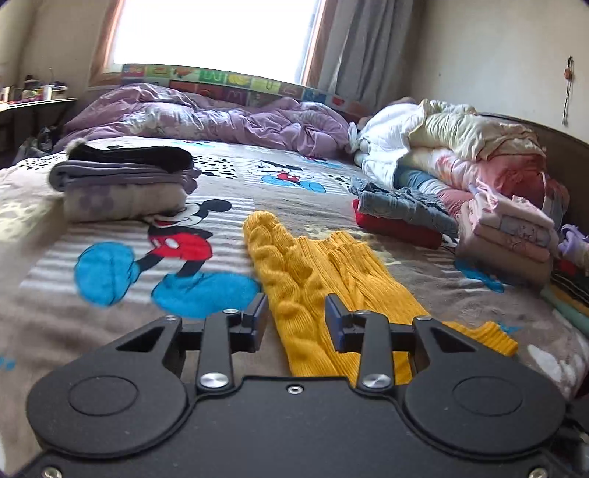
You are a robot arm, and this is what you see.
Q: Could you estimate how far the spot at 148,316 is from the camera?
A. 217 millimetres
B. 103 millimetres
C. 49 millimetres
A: A
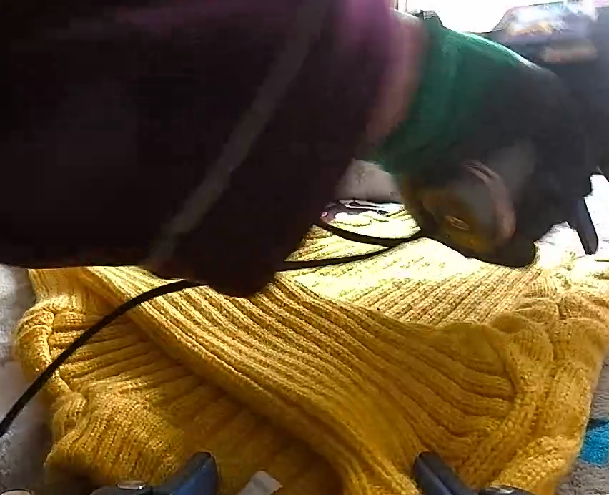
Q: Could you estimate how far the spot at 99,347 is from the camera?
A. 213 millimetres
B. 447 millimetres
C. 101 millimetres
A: A
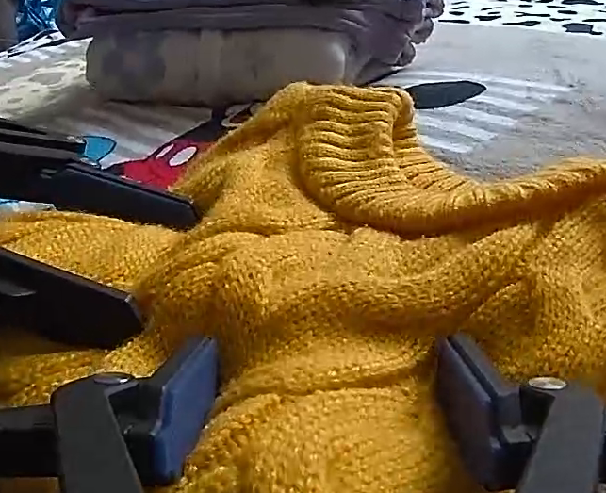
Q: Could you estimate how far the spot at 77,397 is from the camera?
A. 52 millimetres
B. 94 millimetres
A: B
